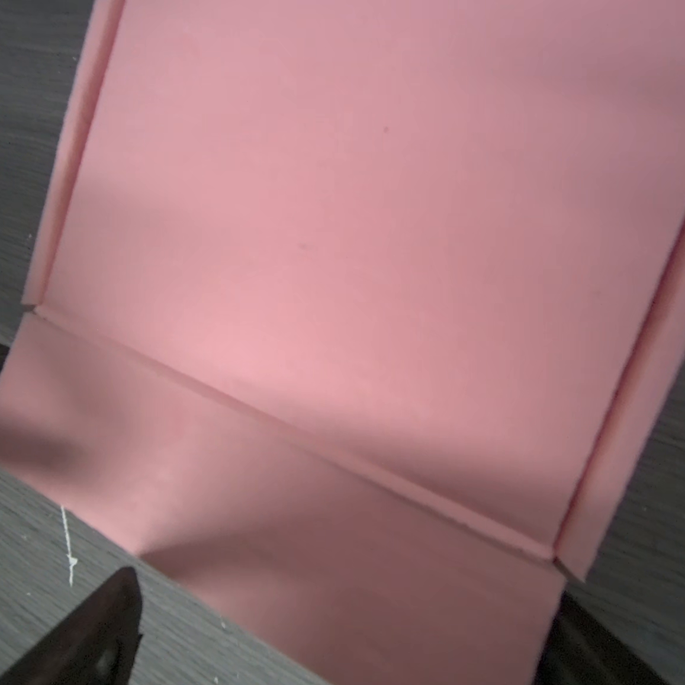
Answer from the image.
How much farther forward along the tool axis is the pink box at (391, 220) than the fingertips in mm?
About 27 millimeters.
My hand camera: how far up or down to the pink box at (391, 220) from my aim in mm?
Up by 74 millimeters.
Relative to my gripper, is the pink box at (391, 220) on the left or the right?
Right.
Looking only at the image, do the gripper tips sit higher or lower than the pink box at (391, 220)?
Lower.
